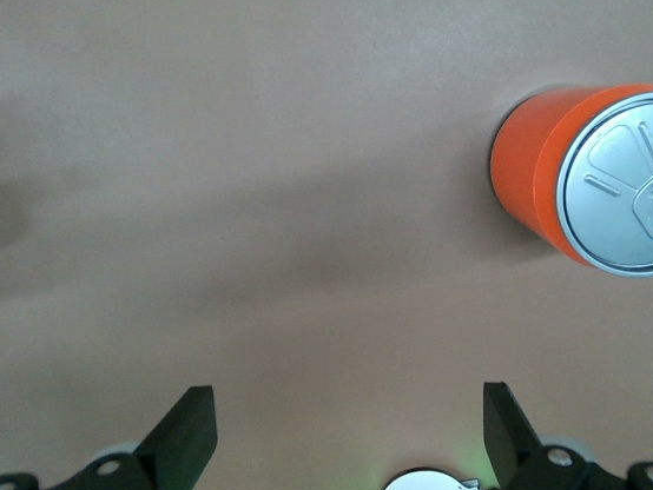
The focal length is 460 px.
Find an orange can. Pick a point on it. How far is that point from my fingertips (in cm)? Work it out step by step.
Where the fingertips would meet: pixel (349, 390), depth ≈ 16.4 cm
Orange can: pixel (625, 174), depth ≈ 39.5 cm
Ahead = object depth − fingertip depth = 39.5 − 16.4 = 23.1 cm
Right of the fingertips ≈ 22.5 cm
Down from the fingertips ≈ -10.3 cm
Distance = √(ahead² + right² + down²) = √(23.1² + 22.5² + (-10.3)²) = 33.9 cm
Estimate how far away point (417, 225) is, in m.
0.62
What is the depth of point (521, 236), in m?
0.62
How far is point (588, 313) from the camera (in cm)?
65.2
